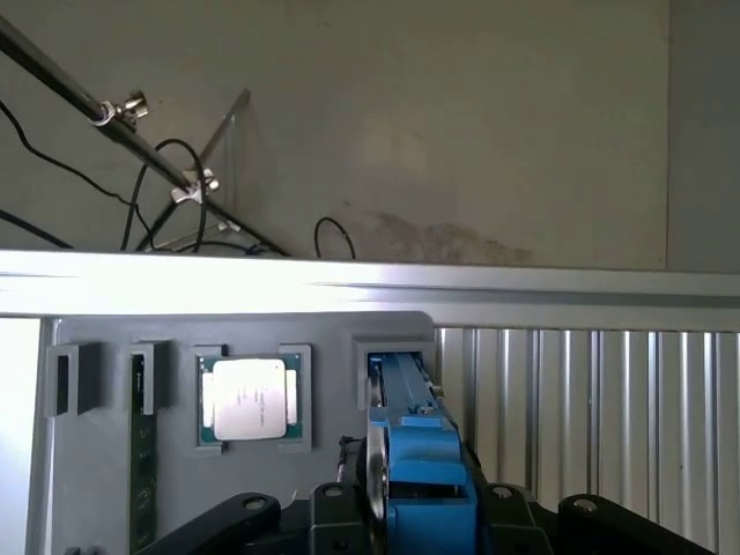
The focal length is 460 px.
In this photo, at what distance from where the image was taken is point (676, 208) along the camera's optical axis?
1168 mm

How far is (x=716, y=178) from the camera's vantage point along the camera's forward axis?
3.475 feet

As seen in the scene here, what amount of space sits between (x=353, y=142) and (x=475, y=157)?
31.5 cm

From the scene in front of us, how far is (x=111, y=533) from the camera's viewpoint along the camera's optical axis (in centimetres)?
23.9

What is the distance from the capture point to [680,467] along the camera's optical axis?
11.36 inches

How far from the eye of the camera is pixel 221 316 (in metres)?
0.257

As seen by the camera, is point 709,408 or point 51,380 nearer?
point 51,380

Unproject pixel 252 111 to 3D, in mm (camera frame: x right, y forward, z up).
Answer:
(-284, 1106, 418)

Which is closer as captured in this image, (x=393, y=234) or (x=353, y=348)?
(x=353, y=348)

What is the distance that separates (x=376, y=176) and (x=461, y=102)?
11.87 inches

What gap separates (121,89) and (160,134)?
0.144 meters

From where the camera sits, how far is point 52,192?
104.9 cm

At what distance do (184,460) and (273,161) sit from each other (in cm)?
94.9

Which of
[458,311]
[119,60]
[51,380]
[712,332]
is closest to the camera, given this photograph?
[51,380]

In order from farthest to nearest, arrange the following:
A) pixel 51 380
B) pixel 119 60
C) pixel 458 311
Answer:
pixel 119 60
pixel 458 311
pixel 51 380

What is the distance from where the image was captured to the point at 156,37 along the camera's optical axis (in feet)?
3.605

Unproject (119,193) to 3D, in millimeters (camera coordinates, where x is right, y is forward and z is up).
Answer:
(-587, 1062, 210)

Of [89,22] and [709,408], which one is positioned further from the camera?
[89,22]

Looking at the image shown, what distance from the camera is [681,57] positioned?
1.186m

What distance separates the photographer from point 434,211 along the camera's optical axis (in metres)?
1.137

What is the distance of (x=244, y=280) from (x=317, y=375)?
6.9 centimetres

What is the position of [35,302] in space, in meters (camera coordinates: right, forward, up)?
(-0.185, 0.250, -0.011)

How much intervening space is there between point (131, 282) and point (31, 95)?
44.66 inches
